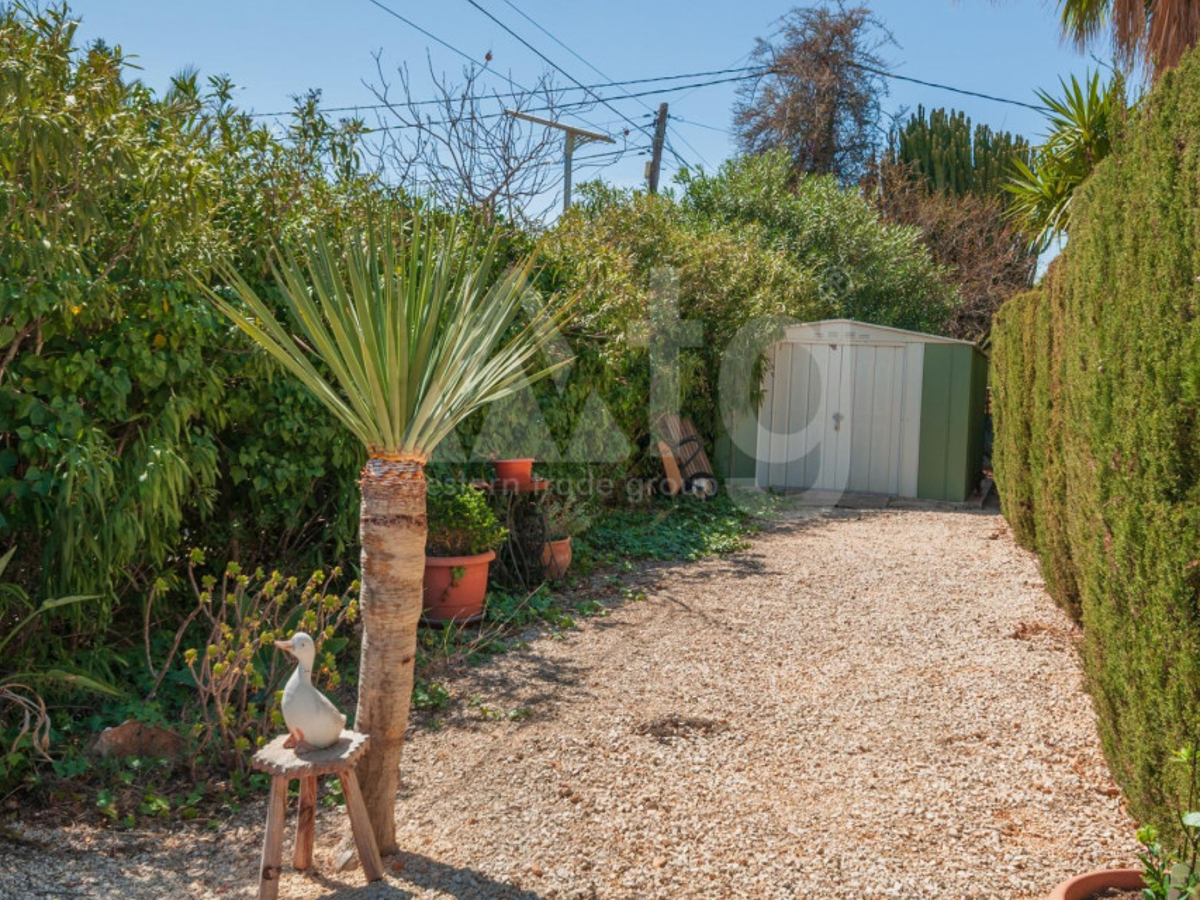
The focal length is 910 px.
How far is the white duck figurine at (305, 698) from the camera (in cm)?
238.9
